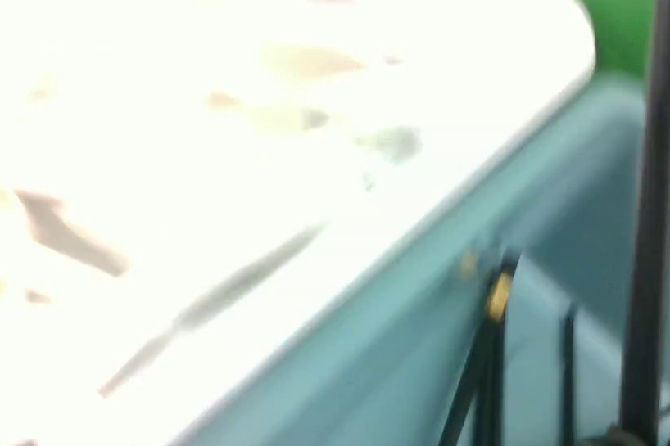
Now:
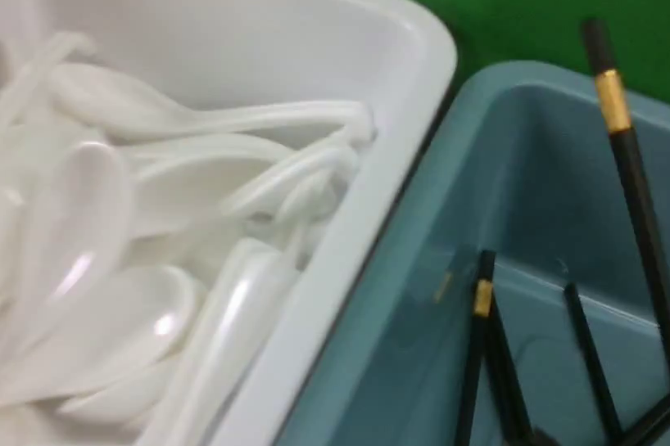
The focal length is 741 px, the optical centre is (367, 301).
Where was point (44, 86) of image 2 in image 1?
out of view
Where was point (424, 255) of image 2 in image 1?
[509, 215]
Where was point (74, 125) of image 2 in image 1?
out of view
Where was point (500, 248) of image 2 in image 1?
[531, 249]
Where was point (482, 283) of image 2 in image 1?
[503, 276]
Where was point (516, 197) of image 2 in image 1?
[578, 204]
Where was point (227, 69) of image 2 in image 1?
out of view
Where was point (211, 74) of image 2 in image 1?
out of view
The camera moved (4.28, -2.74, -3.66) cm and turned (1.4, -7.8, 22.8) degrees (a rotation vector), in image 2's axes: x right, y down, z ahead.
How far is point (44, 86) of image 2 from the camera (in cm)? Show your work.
In image 1: out of view, so can't triangulate
Estimated depth ≈ 33.1 cm
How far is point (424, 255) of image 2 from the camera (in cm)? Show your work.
In image 1: (509, 215)
Lens distortion: small
With the camera's turn undone = (509, 215) rotated by (-1.4, 7.8, -22.8) degrees = (571, 161)
Disparity in x = 571 − 424 = 147 px
Pixels from centre = 571 − 367 = 204 px
Depth = (focal length × move right − pixels from centre × move ahead) / disparity = (741 × 4.28 − 204 × (-3.66)) / 147 = (3171.48 − (-746.64)) / 147 = 3918.12 / 147 = 26.7 cm
